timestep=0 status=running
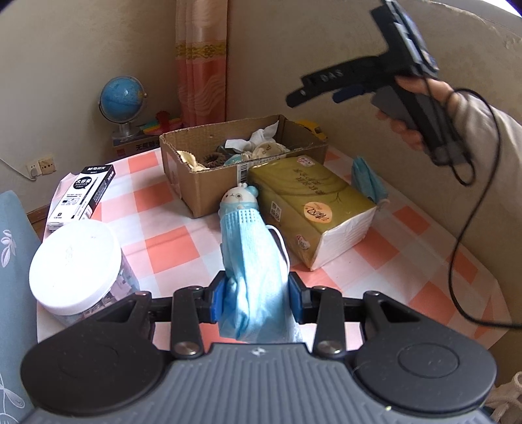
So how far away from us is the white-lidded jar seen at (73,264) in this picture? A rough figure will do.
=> That's 157 mm.
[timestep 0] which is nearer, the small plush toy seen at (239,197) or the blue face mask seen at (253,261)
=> The blue face mask, by the look of it.
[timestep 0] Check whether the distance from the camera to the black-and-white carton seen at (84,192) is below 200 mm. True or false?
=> false
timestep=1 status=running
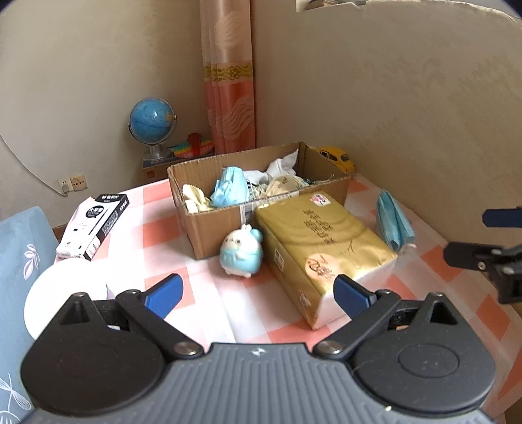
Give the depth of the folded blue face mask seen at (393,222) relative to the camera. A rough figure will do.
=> Looks like 263 mm.
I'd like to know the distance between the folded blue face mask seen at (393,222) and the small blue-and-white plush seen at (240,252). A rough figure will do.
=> Roughly 185 mm.
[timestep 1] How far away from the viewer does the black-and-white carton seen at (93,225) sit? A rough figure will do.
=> The black-and-white carton seen at (93,225) sits about 315 mm away.
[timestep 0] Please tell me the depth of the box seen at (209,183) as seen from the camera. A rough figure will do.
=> Estimated at 277 mm.
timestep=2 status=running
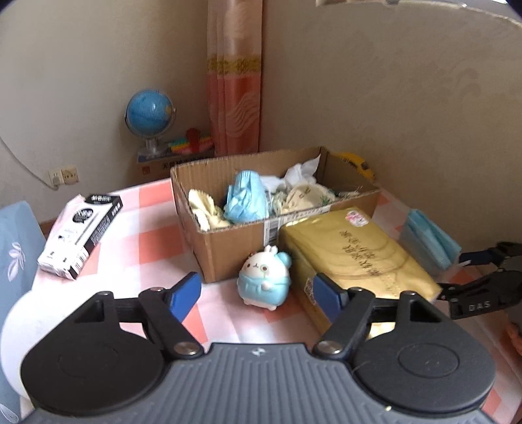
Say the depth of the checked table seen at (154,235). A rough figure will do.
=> 292 mm, roughly.
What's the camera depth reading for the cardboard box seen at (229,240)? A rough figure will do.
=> About 206 mm.
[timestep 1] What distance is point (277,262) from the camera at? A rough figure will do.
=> Estimated at 243 mm.
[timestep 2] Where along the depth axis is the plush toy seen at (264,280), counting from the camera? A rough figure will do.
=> Roughly 188 mm from the viewpoint.
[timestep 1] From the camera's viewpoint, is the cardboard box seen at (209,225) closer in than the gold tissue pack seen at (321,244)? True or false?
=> false
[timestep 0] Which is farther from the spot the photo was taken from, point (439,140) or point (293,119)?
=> Point (293,119) is the more distant one.
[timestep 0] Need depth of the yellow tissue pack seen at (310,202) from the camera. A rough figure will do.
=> It's 246 mm away.
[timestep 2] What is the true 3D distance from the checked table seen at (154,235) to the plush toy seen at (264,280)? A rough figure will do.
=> Best guess: 175 mm.
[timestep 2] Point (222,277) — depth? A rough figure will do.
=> Looks like 234 mm.
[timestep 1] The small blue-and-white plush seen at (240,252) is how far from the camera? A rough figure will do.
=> I'd say 238 mm.
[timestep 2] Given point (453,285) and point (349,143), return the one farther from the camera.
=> That would be point (349,143).
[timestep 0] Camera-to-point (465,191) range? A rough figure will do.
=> Its depth is about 281 mm.
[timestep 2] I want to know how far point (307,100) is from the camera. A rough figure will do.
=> Point (307,100) sits about 563 mm away.
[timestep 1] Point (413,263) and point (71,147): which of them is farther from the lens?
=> The farther one is point (71,147).
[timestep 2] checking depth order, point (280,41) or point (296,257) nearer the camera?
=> Point (296,257) is closer.
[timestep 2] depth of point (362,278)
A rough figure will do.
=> Around 170 mm.
